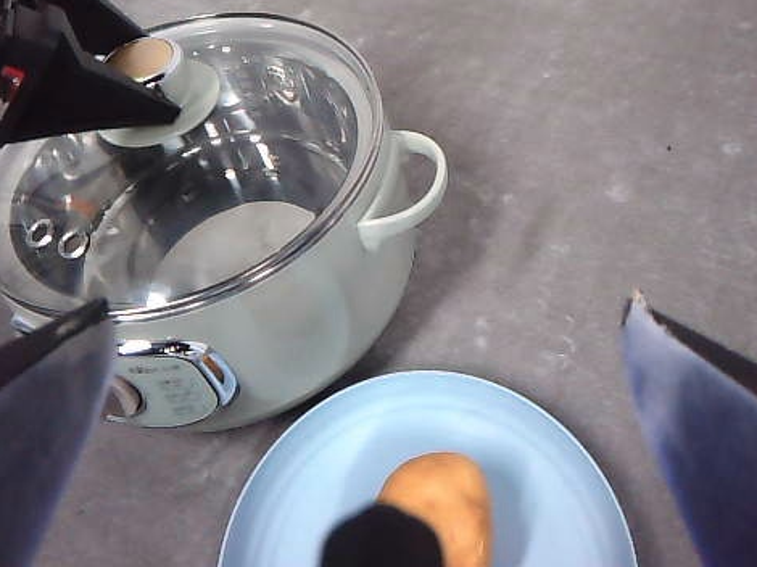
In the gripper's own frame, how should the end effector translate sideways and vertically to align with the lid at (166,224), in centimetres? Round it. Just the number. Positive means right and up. -15, -15
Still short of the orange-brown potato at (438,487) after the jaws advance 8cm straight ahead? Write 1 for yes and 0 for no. 1
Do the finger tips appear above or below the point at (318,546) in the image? above
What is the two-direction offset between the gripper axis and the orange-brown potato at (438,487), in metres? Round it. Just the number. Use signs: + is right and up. 0.03, -0.18
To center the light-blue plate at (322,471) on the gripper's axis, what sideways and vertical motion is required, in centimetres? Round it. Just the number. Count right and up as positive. -3, -22
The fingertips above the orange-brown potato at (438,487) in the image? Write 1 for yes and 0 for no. 1
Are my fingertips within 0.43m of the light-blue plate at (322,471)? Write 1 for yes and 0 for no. 1
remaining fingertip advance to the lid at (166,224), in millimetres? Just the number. 364
